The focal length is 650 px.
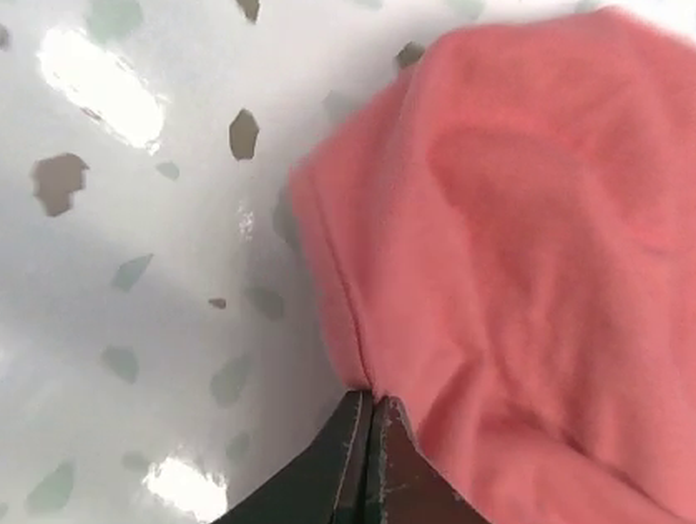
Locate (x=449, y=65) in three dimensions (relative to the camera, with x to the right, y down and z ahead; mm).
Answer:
(30, -58, 193)

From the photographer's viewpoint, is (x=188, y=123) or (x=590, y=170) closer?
(x=188, y=123)

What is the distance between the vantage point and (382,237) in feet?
0.609

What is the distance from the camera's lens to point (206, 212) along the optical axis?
191 mm

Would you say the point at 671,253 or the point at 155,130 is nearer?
the point at 155,130

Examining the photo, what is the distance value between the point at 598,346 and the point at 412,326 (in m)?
0.069

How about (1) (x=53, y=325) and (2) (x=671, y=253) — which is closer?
(1) (x=53, y=325)

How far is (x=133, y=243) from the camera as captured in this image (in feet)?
0.610

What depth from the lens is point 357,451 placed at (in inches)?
4.12

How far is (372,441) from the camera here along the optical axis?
110 mm

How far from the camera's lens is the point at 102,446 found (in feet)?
0.617

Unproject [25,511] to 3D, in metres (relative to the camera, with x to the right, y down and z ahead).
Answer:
(-0.090, 0.070, 0.184)

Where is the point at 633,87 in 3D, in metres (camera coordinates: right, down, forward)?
(0.095, -0.058, 0.210)

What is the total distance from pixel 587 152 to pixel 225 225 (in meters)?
0.120

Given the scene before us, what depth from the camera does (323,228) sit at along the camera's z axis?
0.189 meters

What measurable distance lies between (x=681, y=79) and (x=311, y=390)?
0.167 meters

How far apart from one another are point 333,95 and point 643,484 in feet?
0.560

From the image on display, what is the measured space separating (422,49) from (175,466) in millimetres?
148

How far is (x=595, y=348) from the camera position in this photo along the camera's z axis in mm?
212

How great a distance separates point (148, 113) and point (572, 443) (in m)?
0.173

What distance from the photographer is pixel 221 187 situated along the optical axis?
0.191m
